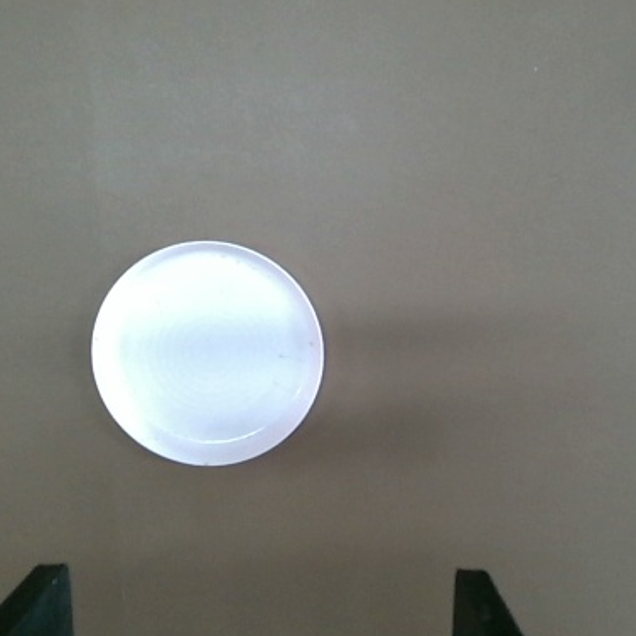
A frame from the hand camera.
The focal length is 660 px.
**In a straight line, how far is the pale plate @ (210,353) from the fingertips? A rough figure will do.**
~0.39 metres

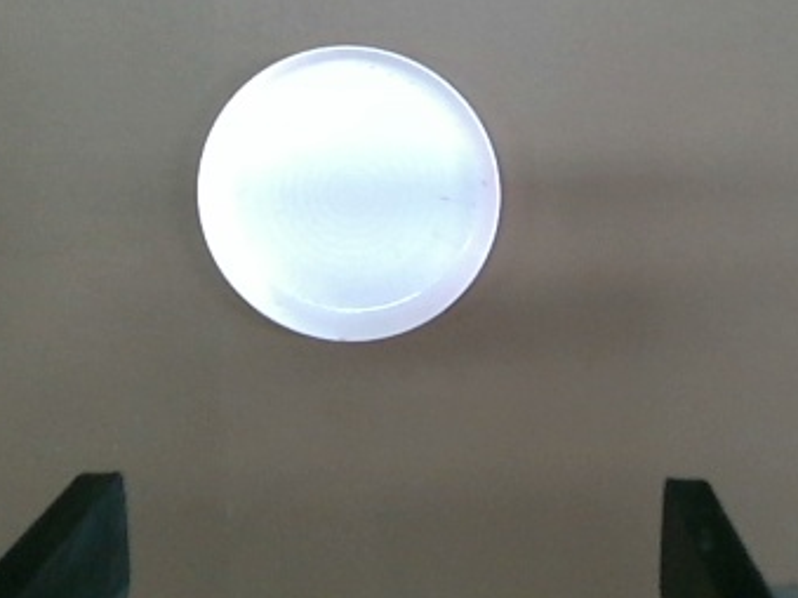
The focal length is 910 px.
**In a straight line, how far is the pale pink plate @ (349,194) from the fingertips? A rough figure will do.**
~0.42 metres

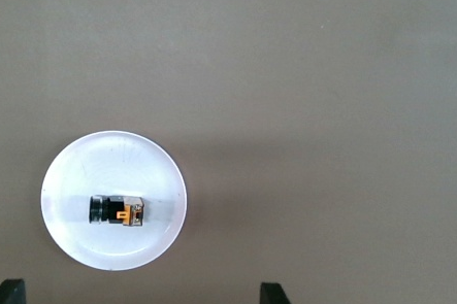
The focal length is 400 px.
**In a straight line, how far is the switch from the fingertips? A rough figure will do.**
~0.34 metres

